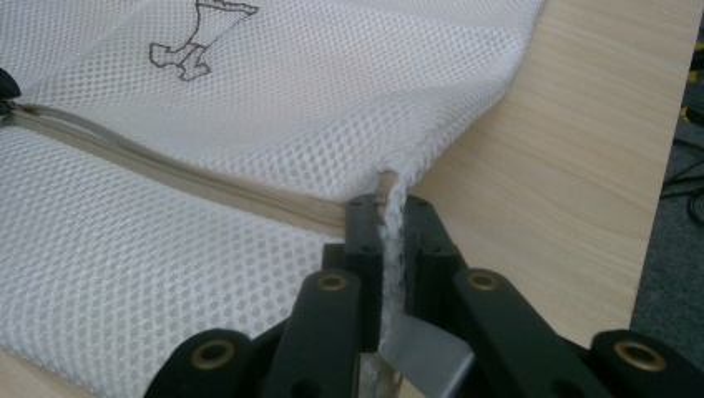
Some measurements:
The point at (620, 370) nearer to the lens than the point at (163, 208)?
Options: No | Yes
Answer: Yes
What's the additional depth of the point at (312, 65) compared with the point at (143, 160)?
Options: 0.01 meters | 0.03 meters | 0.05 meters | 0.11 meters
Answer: 0.05 meters
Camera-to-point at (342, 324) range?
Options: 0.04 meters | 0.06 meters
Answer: 0.06 meters
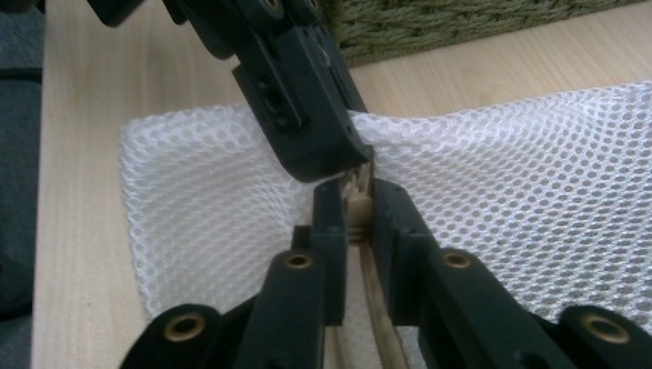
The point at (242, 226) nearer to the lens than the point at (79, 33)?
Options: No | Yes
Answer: Yes
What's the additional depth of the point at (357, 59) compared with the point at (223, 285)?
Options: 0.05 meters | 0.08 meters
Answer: 0.08 meters
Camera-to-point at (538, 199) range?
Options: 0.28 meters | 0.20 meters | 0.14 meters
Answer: 0.14 meters
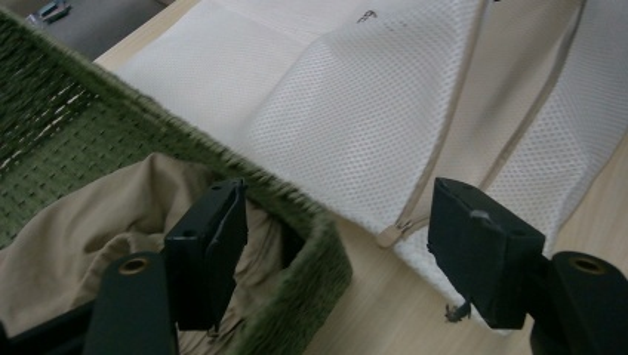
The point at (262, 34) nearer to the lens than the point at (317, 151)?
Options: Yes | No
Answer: No
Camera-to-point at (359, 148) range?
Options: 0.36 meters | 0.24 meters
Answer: 0.24 meters
